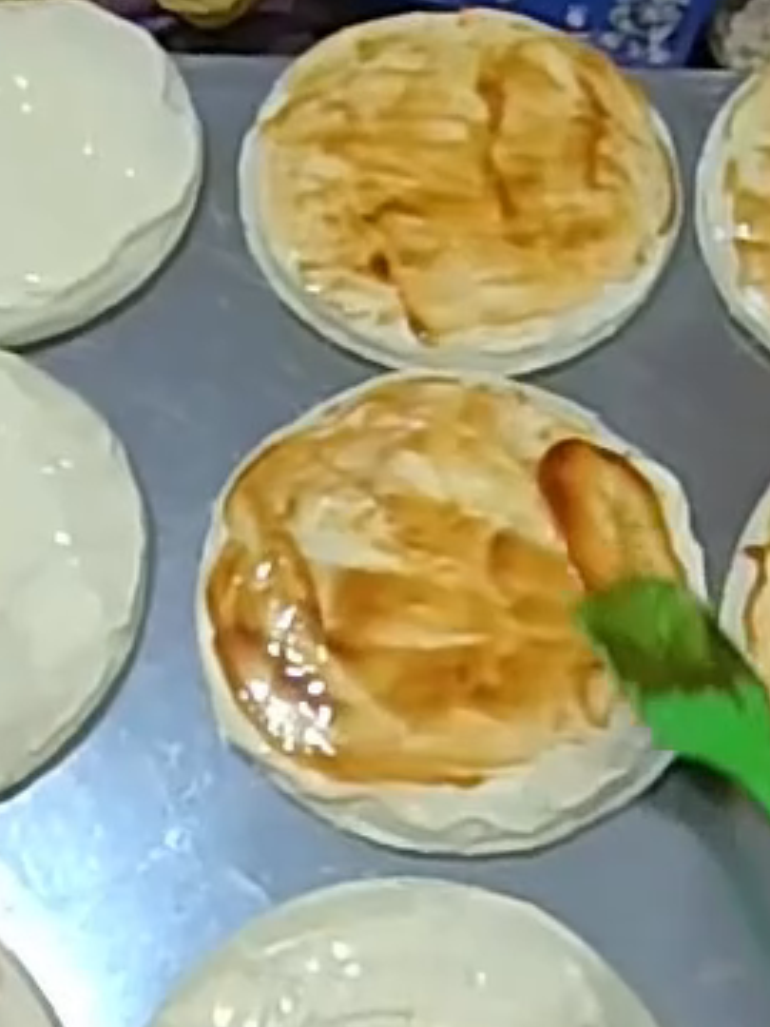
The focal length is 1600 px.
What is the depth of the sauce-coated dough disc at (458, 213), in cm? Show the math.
Endpoints: (238, 191), (681, 191)
True size: about 20.7 cm
Apparent size = 681 - 238 = 443 px
Depth = focal length * true size / apparent size = 1600 * 20.7 / 443 = 74.8 cm
